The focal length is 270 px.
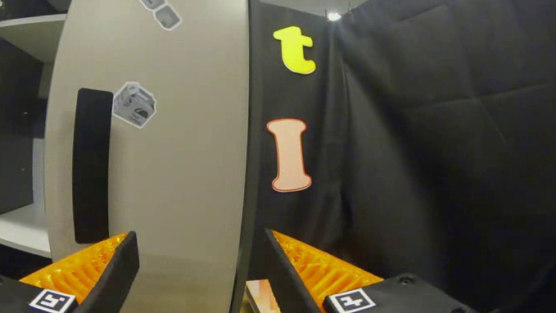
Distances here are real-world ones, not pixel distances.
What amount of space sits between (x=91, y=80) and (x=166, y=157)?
6.32 inches

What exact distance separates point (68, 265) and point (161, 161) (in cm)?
25.3

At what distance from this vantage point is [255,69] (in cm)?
37.5

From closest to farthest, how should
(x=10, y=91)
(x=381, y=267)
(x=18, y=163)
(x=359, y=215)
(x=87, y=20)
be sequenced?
(x=87, y=20) → (x=10, y=91) → (x=18, y=163) → (x=381, y=267) → (x=359, y=215)

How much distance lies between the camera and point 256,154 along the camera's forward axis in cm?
38.6

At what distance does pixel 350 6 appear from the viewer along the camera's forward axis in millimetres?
1235

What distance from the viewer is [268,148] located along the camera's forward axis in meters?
0.97

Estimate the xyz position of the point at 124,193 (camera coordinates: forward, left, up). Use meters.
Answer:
(0.298, 0.199, -0.063)

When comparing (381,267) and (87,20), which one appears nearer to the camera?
(87,20)

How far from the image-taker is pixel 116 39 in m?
0.28

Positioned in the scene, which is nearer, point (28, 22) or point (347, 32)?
point (28, 22)

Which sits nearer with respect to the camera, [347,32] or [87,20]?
[87,20]

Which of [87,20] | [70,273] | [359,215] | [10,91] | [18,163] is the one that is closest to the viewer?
[70,273]

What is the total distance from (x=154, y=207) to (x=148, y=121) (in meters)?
0.14

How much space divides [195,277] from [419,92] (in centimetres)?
92.6

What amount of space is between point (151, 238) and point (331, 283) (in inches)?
11.92

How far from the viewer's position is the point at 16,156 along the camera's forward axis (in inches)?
15.95

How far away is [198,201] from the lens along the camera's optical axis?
13.84 inches

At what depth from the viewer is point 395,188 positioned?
0.91 meters

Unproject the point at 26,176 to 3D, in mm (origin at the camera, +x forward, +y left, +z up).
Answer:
(456, 658, -95)

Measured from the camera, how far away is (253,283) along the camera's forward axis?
701mm

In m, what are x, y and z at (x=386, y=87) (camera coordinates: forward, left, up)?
(0.961, -0.458, 0.288)

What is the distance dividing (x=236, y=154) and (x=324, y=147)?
77.9cm
